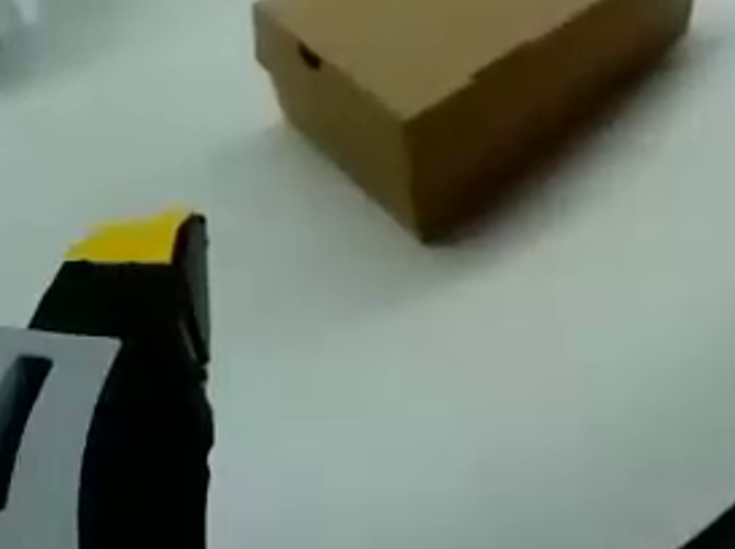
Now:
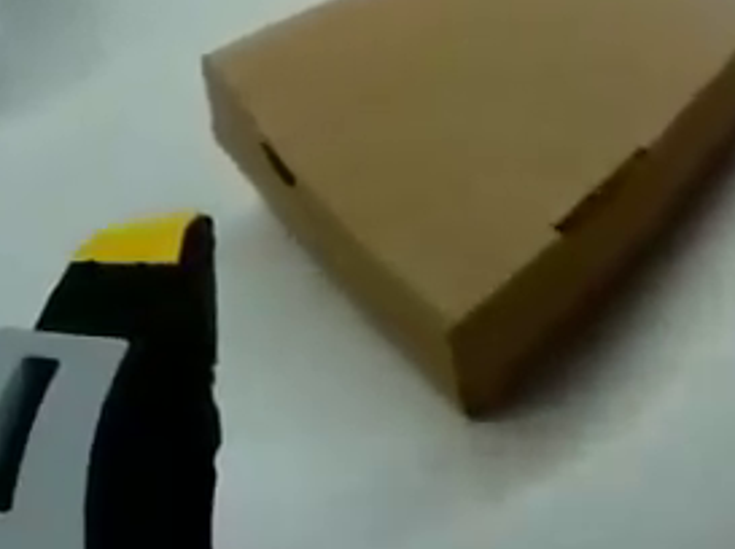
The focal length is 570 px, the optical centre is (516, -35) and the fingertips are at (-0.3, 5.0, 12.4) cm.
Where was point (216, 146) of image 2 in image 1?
[256, 66]
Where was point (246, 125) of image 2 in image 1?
[285, 40]
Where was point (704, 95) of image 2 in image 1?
[578, 19]
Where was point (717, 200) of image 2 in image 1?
[613, 116]
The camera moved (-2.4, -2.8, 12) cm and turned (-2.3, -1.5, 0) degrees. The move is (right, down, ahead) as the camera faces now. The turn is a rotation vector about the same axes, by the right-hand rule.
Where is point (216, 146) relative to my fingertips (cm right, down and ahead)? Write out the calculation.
In image 1: (256, 66)
Lens distortion: too large to triangulate
Depth: about 27.9 cm
Right of the camera: about -17.0 cm
Down from the camera: about 10.3 cm
Offset = (right, down, depth) - fingertips = (-17.0, 10.3, 27.9) - (-0.3, 5.0, 12.4) = (-16.7, 5.3, 15.5) cm
If I closed now, would that point be between the fingertips? no
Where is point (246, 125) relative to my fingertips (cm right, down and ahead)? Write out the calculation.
In image 1: (285, 40)
Lens distortion: too large to triangulate
Depth: about 17.9 cm
Right of the camera: about -9.5 cm
Down from the camera: about 5.6 cm
Offset = (right, down, depth) - fingertips = (-9.5, 5.6, 17.9) - (-0.3, 5.0, 12.4) = (-9.2, 0.6, 5.5) cm
If I closed now, would that point be between the fingertips? no
